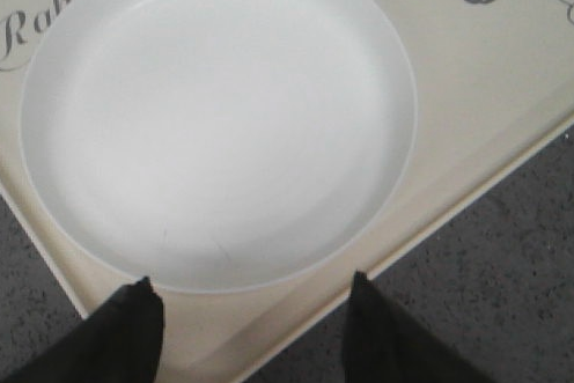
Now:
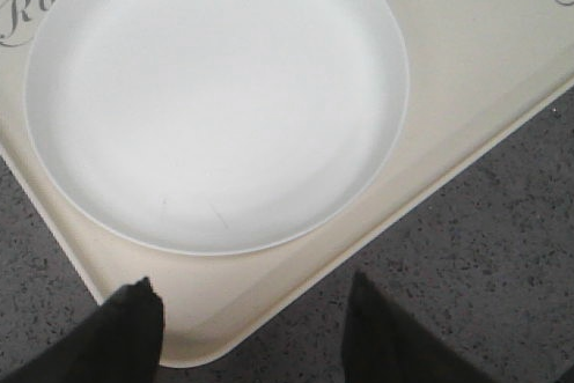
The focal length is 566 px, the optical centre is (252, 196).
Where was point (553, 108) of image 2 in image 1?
[566, 134]
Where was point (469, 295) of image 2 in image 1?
[477, 330]
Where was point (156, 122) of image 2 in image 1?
[156, 148]
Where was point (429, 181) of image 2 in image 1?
[436, 209]
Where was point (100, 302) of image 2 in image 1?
hidden
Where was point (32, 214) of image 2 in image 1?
[29, 246]
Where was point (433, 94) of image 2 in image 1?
[440, 118]
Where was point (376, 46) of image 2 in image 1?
[381, 68]
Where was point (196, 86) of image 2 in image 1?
[196, 110]
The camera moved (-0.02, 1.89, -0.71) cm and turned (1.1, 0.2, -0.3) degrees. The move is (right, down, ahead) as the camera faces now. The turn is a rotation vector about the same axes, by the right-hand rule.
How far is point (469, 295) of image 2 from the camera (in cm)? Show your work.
In image 1: (477, 330)
Lens distortion: small
With the camera's turn undone = (477, 330) rotated by (-1.1, -0.2, 0.3) degrees = (475, 343)
Parallax in y = 343 - 295 = 48 px
Pixels from centre = 343 - 196 = 147 px
Depth = (focal length * move down - pixels from centre * move ahead) / parallax = (566 * 1.89 - 147 * (-0.71)) / 48 = (1069.74 - (-104.37)) / 48 = 1174.11 / 48 = 24.5 cm
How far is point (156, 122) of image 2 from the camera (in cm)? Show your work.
In image 1: (156, 148)
Lens distortion: small
With the camera's turn undone = (156, 148) rotated by (-1.1, -0.2, 0.3) degrees = (154, 158)
Parallax in y = 158 - 122 = 36 px
Pixels from centre = 158 - 196 = -38 px
Depth = (focal length * move down - pixels from centre * move ahead) / parallax = (566 * 1.89 - (-38) * (-0.71)) / 36 = (1069.74 - 26.98) / 36 = 1042.76 / 36 = 29.0 cm
